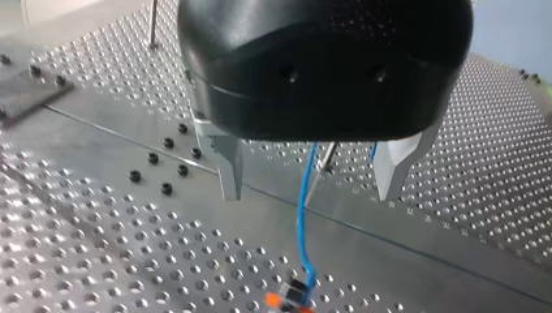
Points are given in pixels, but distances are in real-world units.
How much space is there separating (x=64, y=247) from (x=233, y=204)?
0.137m

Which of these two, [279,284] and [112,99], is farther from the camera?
[112,99]

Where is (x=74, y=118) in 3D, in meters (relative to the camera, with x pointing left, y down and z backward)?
(0.204, -0.047, -0.396)

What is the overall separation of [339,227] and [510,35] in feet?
3.773

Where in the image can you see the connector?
(294, 295)

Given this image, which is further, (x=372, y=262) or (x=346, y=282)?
(x=372, y=262)

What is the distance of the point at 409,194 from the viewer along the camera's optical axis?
0.441m

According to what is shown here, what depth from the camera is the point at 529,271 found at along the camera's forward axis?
1.287ft

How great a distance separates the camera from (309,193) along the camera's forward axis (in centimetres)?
39.9

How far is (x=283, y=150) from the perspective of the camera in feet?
1.454

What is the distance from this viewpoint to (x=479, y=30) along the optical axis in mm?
1231

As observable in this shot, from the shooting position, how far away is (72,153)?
357mm

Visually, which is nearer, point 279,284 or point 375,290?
point 279,284

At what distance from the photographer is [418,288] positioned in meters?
0.339

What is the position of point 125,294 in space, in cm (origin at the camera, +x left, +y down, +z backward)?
(10.4, 8.7, -26.9)

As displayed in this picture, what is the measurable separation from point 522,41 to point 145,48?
3.768 ft

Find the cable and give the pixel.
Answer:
[302, 221]

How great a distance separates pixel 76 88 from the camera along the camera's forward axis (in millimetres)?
434

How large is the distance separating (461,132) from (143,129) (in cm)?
45.3
